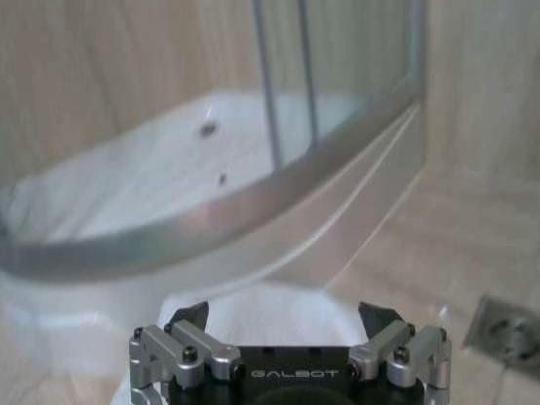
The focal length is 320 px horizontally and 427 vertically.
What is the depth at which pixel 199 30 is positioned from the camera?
1.19m

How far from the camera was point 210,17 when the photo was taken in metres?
1.14

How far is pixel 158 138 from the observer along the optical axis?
105.1cm

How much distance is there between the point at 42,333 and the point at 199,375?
0.59 metres

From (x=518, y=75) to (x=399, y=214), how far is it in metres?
0.31

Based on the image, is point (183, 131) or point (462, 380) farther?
point (183, 131)

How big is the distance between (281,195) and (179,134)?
2.006ft

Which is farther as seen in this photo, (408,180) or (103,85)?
(103,85)

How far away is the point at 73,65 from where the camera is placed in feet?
3.21

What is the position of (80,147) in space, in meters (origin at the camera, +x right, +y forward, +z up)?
(-0.629, 1.028, 0.138)

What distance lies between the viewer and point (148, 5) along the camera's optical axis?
1.11m

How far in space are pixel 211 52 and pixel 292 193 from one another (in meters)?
0.80

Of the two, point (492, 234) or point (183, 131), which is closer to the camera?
point (492, 234)

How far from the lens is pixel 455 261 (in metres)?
0.59

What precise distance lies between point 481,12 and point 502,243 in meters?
0.35

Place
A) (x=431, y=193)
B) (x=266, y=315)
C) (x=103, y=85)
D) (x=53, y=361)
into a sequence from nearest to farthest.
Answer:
(x=266, y=315) → (x=53, y=361) → (x=431, y=193) → (x=103, y=85)

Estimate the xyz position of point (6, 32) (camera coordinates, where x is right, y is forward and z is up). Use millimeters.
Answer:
(-731, 859, 353)

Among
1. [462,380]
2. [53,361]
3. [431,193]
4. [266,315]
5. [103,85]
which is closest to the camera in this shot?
[266,315]

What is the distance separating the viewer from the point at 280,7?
0.49 m

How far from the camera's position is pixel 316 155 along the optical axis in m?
0.58

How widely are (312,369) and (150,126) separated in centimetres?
113.1

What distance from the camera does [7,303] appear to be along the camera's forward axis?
571mm

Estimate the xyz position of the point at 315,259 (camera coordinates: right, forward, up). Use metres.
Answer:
(0.085, 0.587, -0.080)
